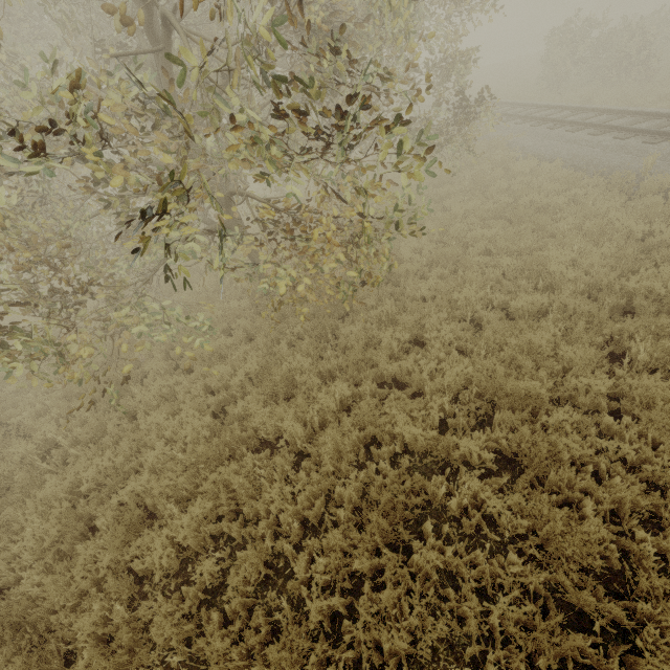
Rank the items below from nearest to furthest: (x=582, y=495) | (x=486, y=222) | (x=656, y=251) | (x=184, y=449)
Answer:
(x=582, y=495) → (x=184, y=449) → (x=656, y=251) → (x=486, y=222)

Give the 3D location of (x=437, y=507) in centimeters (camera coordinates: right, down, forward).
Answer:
(132, 223, 433)

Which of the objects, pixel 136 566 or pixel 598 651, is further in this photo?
pixel 136 566

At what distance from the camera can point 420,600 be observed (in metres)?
3.56

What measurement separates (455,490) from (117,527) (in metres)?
4.39

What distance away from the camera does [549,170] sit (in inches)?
441

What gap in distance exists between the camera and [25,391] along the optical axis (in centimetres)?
840

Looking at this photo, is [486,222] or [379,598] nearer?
[379,598]

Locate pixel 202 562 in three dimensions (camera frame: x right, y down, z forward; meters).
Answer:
(-1.62, 2.78, 4.09)

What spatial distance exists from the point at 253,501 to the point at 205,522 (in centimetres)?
77

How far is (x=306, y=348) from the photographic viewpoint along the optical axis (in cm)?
668

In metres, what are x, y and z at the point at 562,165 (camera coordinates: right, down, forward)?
(7.55, -5.61, 11.11)

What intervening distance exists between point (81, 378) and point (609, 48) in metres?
27.7

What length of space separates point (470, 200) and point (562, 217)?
8.62 ft

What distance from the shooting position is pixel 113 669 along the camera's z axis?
356 cm

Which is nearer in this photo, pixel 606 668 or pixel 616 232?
pixel 606 668

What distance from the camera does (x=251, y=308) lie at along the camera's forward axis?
28.7ft

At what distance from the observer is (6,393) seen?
816 centimetres

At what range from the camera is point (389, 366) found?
572 centimetres

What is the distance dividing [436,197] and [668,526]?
10136mm

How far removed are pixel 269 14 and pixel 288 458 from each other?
16.1 feet

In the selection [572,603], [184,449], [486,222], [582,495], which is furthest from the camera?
[486,222]

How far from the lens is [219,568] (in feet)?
13.6
